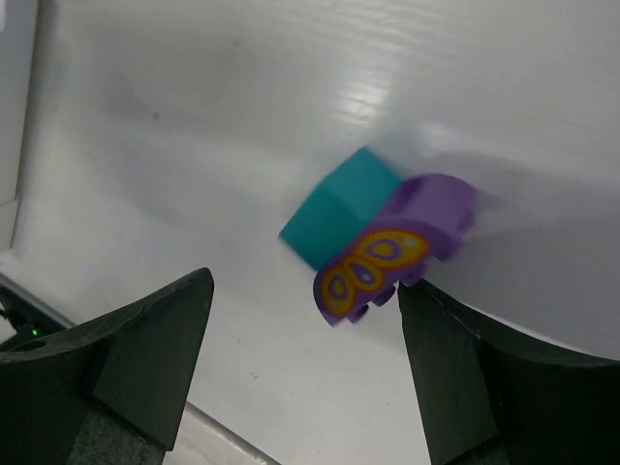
if the gripper shifts left, is it moving toward the teal brick at 339,207?
Nope.

Looking at the image, is the butterfly-printed purple brick at 426,207 to the left or to the right of the gripper's fingertips?
Right.

